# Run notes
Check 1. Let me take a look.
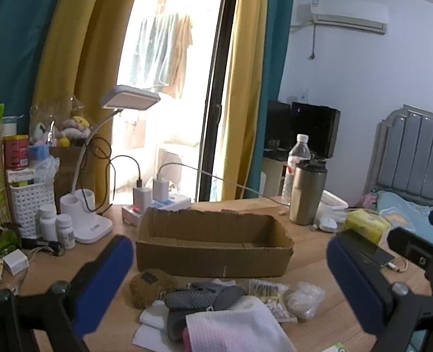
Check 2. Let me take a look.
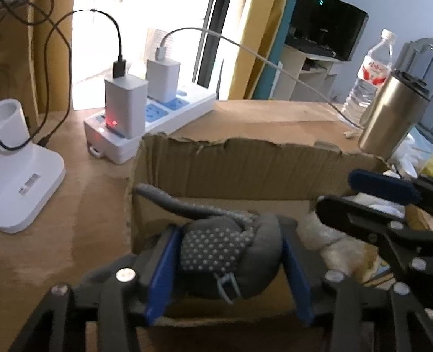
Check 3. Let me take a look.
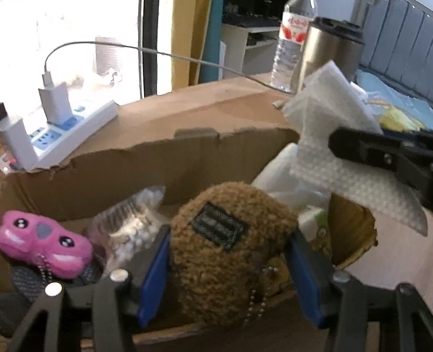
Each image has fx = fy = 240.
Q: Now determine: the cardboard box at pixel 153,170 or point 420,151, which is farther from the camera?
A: the cardboard box at pixel 153,170
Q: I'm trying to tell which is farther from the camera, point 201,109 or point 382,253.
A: point 201,109
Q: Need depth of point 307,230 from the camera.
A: roughly 148 millimeters
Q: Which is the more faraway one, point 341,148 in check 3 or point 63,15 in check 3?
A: point 63,15 in check 3
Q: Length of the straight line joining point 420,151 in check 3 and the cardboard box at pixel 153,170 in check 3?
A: roughly 178 millimeters
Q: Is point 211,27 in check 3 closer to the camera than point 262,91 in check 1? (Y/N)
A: Y
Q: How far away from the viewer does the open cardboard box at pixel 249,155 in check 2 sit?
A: roughly 190 millimeters
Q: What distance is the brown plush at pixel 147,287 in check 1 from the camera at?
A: roughly 291 millimeters
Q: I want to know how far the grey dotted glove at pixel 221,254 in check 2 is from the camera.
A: roughly 95 millimeters
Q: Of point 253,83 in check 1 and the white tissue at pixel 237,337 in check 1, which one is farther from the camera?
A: point 253,83 in check 1
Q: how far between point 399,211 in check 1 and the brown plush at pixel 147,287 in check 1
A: roughly 1700 millimeters
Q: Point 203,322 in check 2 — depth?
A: roughly 88 millimeters
